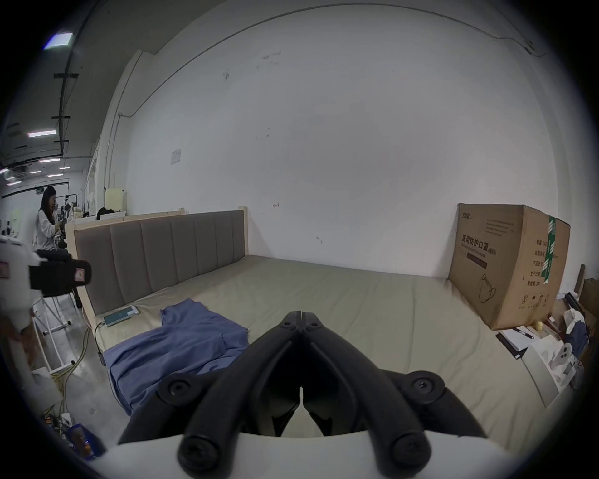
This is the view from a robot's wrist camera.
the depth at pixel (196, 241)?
35.2 inches
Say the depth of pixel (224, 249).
43.8 inches
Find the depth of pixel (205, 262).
38.0 inches
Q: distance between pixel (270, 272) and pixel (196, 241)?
18.3 inches
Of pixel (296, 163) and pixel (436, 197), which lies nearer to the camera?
pixel (436, 197)
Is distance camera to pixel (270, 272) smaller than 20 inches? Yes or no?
no
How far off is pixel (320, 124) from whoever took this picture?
40.6 inches
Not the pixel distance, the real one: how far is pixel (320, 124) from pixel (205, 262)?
45.4 inches
